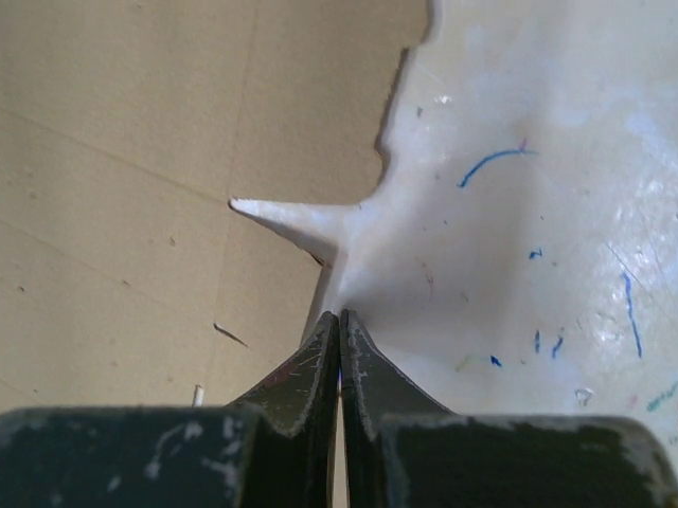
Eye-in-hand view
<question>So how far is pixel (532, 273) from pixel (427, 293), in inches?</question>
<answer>1.2 inches</answer>
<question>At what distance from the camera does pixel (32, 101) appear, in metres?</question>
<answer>0.175 metres</answer>
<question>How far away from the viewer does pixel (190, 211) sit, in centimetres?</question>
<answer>16.3 centimetres</answer>
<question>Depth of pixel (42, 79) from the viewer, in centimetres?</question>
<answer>17.0 centimetres</answer>
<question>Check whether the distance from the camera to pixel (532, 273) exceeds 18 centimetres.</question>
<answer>no</answer>
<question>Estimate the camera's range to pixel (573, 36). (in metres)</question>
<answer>0.105 metres</answer>
